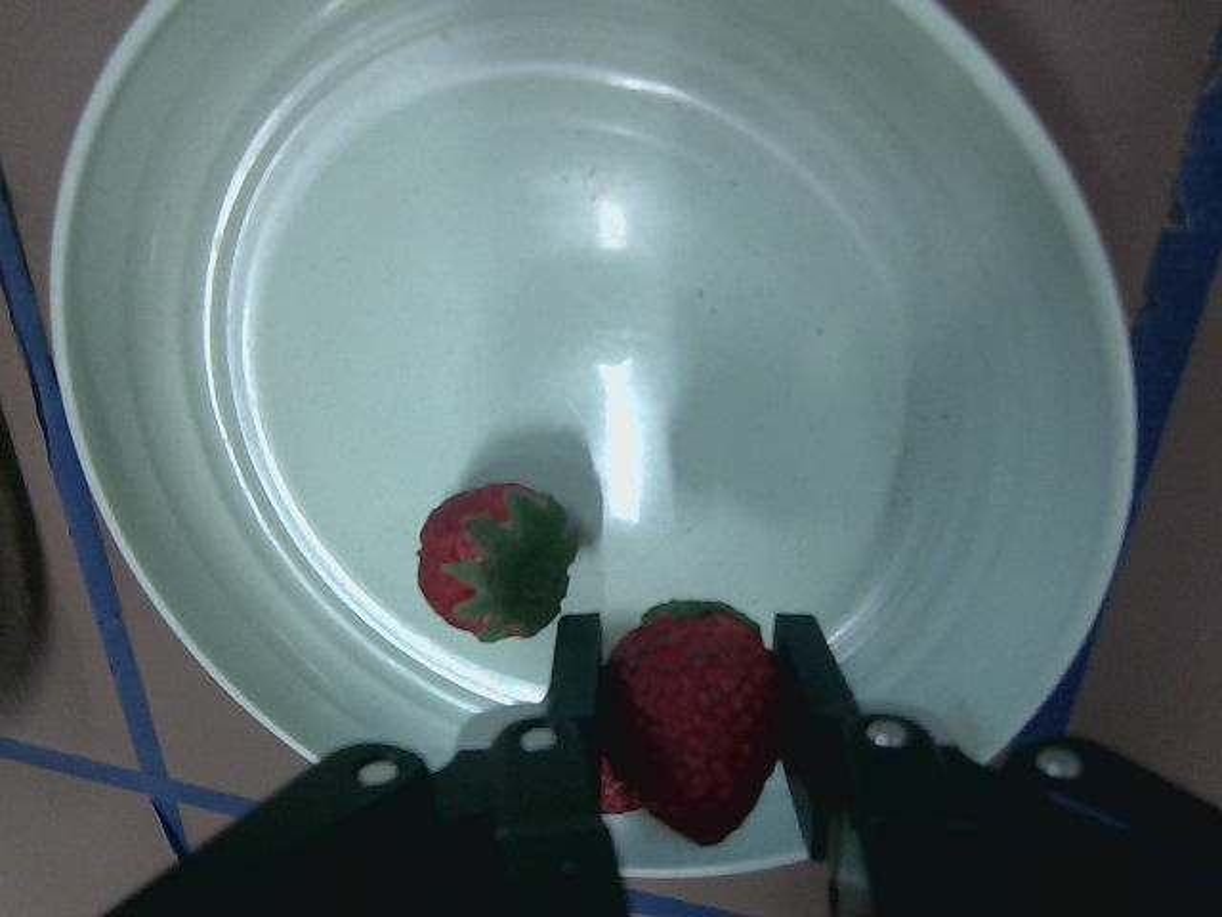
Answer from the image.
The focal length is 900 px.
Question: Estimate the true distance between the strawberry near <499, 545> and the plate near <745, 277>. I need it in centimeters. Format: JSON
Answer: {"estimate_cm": 6.6}

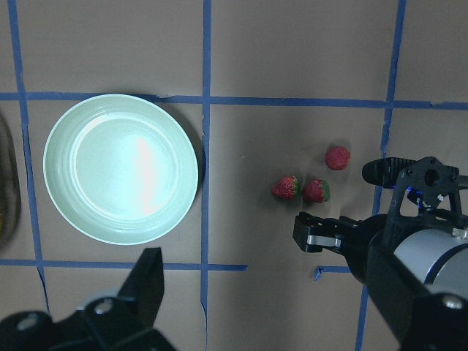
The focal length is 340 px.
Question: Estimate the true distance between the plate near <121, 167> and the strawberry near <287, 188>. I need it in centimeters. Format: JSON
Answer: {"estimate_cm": 21.8}

